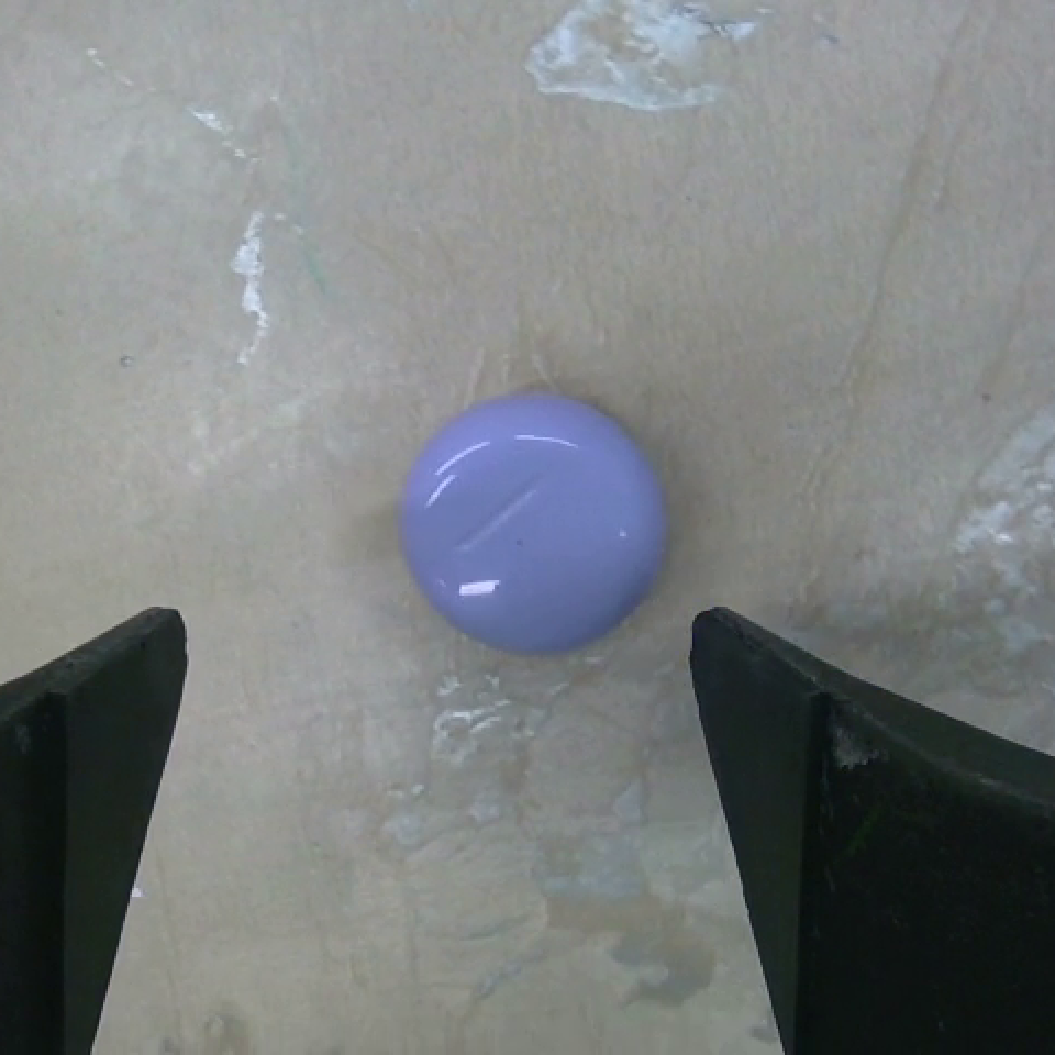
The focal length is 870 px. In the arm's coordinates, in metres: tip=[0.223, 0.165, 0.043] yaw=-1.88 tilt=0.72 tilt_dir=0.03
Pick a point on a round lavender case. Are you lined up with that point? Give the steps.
Round lavender case: at (535, 524)
Going straight down, the gripper lands at: (456, 609)
Error right in the image ≈ 0.014 m
Error up in the image ≈ 0.017 m
Image right, in the arm's axes = (cos(yaw), sin(yaw)) = (cos(-1.88), sin(-1.88)) = (-0.304, -0.953)
Image up, in the arm's axes = (-sin(yaw), cos(yaw)) = (0.953, -0.304)
Move = error right × image right + error up × image up = 0.014 × (-0.304, -0.953) + 0.017 × (0.953, -0.304) = (0.012, -0.019) m
Target = tip + move = (0.223, 0.165) + (0.012, -0.019) = (0.235, 0.146) m
Distance to move = √(0.012² + (-0.019)²) = 0.022 m
Lined up (within 0.02 m)? 0.022 ≥ 0.02, so no
